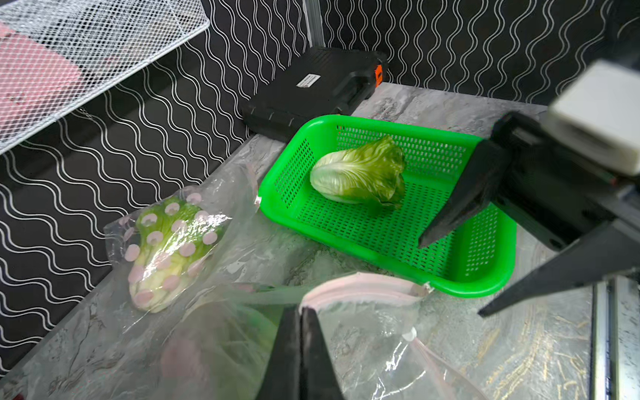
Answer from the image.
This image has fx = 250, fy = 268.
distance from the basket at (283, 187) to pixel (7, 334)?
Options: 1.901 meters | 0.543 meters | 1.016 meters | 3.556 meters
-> 0.543 meters
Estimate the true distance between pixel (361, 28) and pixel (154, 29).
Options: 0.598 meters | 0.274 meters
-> 0.598 meters
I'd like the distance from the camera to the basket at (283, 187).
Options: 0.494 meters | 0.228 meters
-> 0.494 meters
